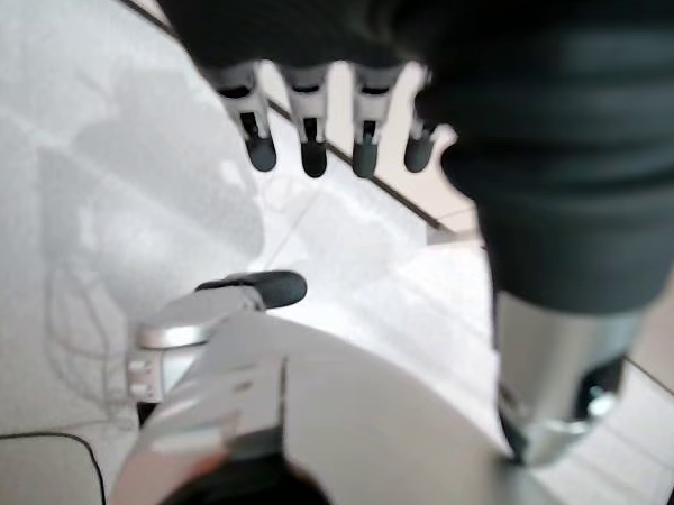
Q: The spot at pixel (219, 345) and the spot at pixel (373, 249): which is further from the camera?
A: spot at pixel (373, 249)
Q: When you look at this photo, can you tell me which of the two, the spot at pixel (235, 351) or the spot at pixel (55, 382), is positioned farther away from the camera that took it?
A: spot at pixel (55, 382)
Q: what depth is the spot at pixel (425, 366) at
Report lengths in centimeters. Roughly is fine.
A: 75
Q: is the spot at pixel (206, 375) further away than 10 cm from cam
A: Yep.
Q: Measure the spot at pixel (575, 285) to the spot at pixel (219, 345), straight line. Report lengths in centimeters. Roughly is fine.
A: 20
